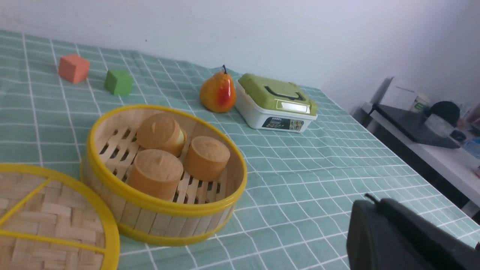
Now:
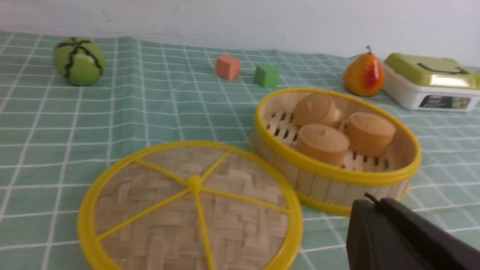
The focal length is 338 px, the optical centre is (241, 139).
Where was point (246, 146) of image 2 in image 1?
[78, 167]
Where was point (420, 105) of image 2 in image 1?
[263, 125]
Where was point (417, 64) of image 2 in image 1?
[265, 87]
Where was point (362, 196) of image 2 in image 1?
[186, 227]
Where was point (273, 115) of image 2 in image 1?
[114, 132]
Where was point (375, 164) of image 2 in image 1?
[208, 188]
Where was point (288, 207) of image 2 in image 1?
[106, 246]
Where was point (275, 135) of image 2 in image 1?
[111, 157]
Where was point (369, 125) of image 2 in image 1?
[206, 152]
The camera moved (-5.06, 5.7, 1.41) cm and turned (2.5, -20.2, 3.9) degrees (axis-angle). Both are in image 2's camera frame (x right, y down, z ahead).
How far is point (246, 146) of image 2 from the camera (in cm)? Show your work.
Same point in image 1: (78, 167)
Lens distortion: small
Corrected for the turn = (78, 167) rotated by (-2.5, 20.2, -3.9) degrees = (210, 185)
Parallax in y = 185 − 146 = 39 px
Pixels from centre = 185 − 139 = 46 px
Depth = (focal length × move down − pixels from centre × move ahead) / parallax = (338 × 5.7 − 46 × 1.41) / 39 = (1926.6 − 64.86) / 39 = 1861.74 / 39 = 47.7 cm
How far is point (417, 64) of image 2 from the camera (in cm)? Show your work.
Same point in image 1: (265, 87)
Lens distortion: small
Corrected for the turn = (265, 87) rotated by (-2.5, 20.2, -3.9) degrees = (389, 92)
Parallax in x = 389 − 417 = -28 px
Pixels from centre = 389 − 241 = 148 px
Depth = (focal length × move right − pixels from centre × move ahead) / parallax = (338 × (-5.06) − 148 × 1.41) / (-28) = (-1710.28 − 208.68) / (-28) = -1918.96 / (-28) = 68.5 cm
